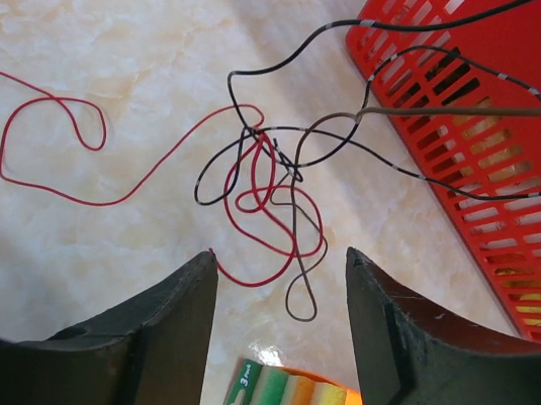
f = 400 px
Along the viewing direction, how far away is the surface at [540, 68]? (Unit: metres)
Depth: 0.272 m.
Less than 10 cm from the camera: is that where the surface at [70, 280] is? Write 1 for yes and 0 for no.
0
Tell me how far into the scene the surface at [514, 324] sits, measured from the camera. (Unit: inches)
Somewhere near 15.7 in.
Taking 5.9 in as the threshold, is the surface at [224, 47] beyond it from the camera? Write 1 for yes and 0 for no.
1
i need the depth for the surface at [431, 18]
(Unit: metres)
The camera is 0.324 m from the surface at [431, 18].
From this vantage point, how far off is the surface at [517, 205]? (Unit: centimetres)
Approximately 33.3 cm.
